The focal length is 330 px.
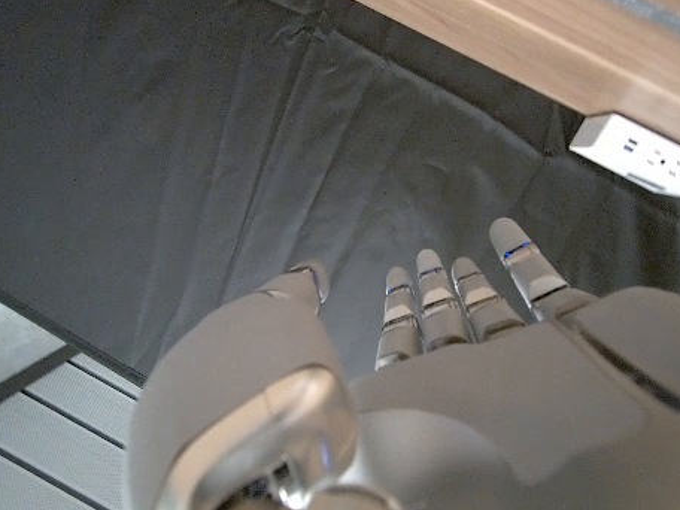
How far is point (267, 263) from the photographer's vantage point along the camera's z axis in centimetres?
63.8

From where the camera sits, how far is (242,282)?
659 millimetres

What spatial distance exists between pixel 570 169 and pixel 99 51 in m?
0.81

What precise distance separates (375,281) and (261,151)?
0.952 ft

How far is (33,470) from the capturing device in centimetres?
118.2

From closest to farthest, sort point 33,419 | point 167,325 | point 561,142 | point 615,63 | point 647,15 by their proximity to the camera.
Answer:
point 647,15, point 615,63, point 561,142, point 167,325, point 33,419

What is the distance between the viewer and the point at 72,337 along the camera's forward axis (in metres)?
0.79

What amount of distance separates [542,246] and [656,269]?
6.76 inches

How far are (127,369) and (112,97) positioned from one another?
533 mm

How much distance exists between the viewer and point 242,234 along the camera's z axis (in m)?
0.64

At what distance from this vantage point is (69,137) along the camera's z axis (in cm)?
67.3

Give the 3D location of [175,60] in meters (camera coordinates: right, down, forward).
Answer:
(-0.279, -0.303, 0.588)

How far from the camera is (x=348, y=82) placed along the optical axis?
1.762ft

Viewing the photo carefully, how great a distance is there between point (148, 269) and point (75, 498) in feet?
3.32

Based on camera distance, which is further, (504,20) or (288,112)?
(288,112)

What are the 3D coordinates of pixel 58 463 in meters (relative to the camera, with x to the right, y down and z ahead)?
(-1.025, 0.701, 1.214)

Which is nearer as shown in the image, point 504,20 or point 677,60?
point 677,60

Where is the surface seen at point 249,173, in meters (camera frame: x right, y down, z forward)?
(-0.160, -0.132, 0.605)

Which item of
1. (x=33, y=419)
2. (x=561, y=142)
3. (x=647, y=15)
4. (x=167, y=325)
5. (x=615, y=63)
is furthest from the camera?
(x=33, y=419)

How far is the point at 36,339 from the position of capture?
1.45m

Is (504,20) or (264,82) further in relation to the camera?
(264,82)

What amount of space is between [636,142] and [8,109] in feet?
3.56

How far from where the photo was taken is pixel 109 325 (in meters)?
0.76
